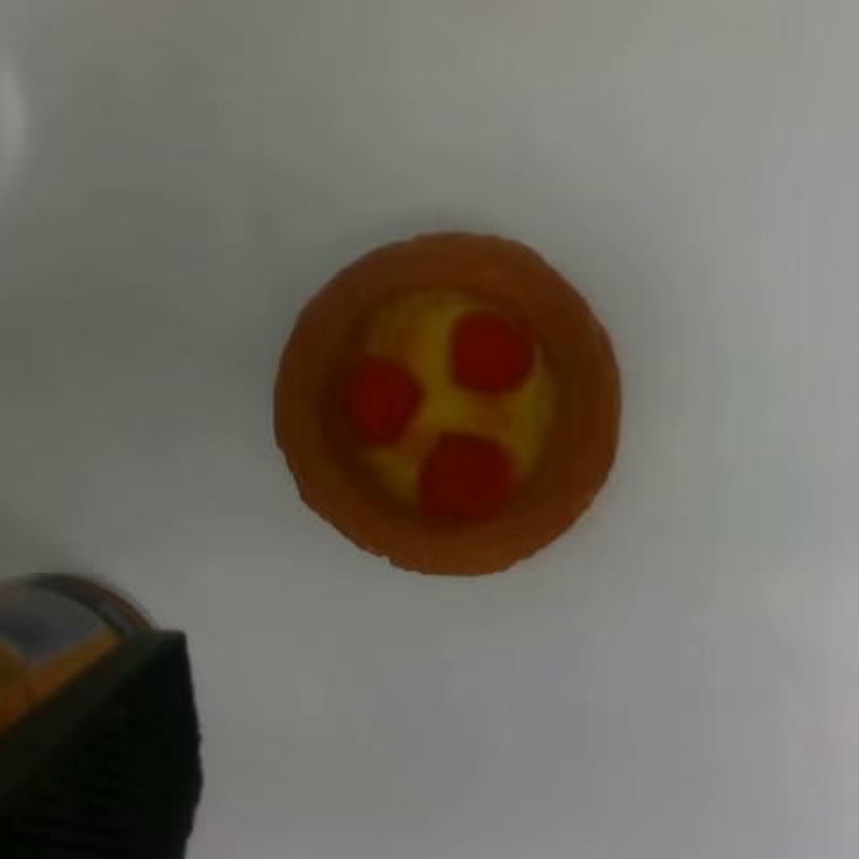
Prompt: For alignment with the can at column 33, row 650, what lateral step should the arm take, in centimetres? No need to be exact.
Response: 11 to the left

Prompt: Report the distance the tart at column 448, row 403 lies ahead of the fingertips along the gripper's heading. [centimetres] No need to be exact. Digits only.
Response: 11

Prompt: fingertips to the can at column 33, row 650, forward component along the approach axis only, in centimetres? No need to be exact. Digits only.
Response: 9

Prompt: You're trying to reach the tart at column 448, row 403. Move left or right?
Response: left

